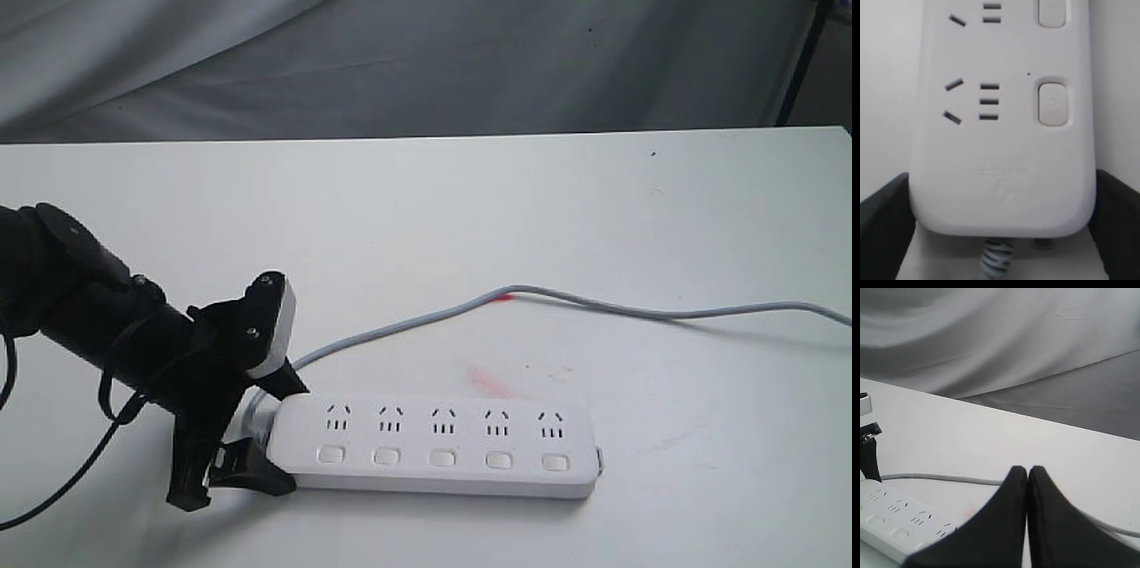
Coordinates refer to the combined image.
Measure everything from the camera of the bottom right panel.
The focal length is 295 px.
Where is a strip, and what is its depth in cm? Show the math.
Position in the image: (886, 519)
Opposite edges: (878, 550), (904, 495)
Apparent span = √((904 − 878)² + (550 − 495)²) = 61 px
True span ≈ 7.7 cm
Depth = focal length × true span / apparent span = 295 × 7.7 / 61 = 37.2 cm
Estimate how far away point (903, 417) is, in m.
0.720
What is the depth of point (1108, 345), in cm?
111.4
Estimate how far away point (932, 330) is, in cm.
131.4
